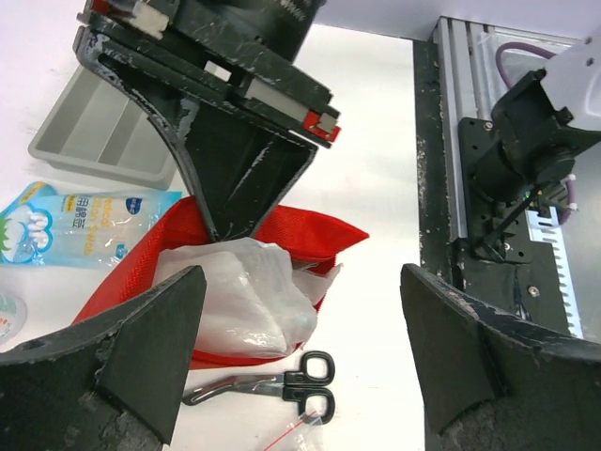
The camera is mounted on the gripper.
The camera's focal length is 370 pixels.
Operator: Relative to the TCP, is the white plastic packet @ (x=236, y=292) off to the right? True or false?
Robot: false
